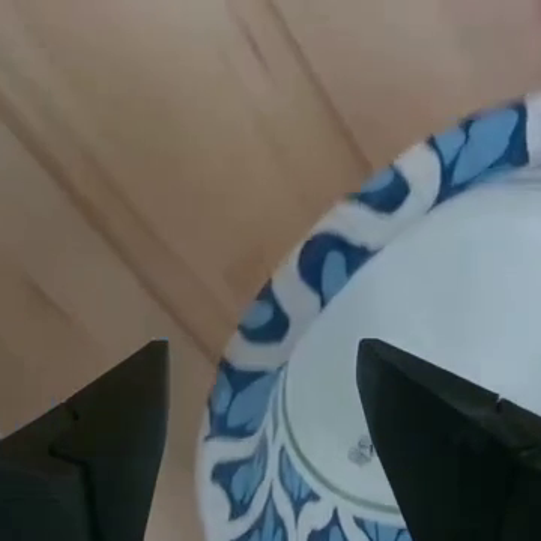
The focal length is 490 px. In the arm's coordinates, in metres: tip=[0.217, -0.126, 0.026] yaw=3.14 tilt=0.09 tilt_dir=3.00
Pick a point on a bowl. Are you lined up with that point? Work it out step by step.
Bowl: at (502, 257)
Spot straight below the gripper: (264, 355)
Offset right in the image ≈ 0.084 m
Offset up in the image ≈ 0.005 m
Image right, in the arm's axes = (cos(yaw), sin(yaw)) = (cos(3.14), sin(3.14)) = (-1.000, 0.002)
Image up, in the arm's axes = (-sin(yaw), cos(yaw)) = (-0.002, -1.000)
Move = offset right × image right + offset up × image up = 0.084 × (-1.000, 0.002) + 0.005 × (-0.002, -1.000) = (-0.084, -0.005) m
Goal = tip + move = (0.217, -0.126) + (-0.084, -0.005) = (0.133, -0.131) m
Length of the move = √((-0.084)² + (-0.005)²) = 0.084 m
Lined up (within 0.02 m)? 0.084 ≥ 0.02, so no
